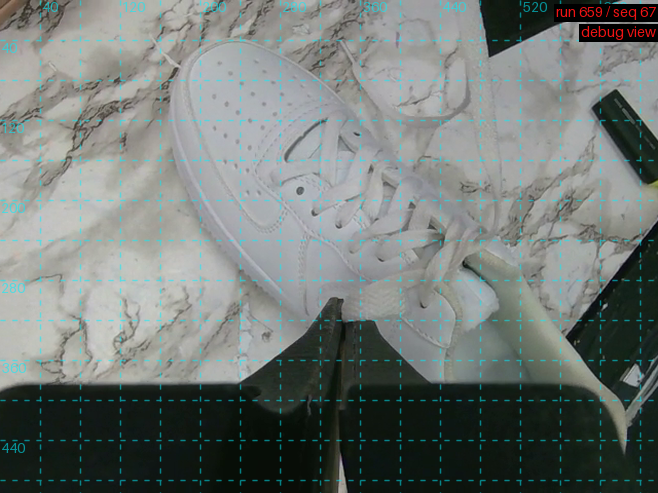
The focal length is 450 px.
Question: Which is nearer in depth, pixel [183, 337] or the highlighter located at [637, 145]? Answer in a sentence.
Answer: The nearer one is pixel [183, 337].

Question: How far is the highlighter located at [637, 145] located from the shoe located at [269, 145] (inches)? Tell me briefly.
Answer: Best guess: 10.9 inches.

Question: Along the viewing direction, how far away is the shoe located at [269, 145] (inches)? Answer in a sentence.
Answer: That's 8.5 inches.

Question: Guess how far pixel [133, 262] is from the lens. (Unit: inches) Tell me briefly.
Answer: 10.3 inches.

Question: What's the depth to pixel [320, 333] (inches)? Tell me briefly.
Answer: Around 4.3 inches.

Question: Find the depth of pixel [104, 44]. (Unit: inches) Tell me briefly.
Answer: About 10.8 inches from the camera.

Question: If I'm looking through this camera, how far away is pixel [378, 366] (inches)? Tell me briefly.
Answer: 3.4 inches.

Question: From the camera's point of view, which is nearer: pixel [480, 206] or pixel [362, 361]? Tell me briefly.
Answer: pixel [362, 361]

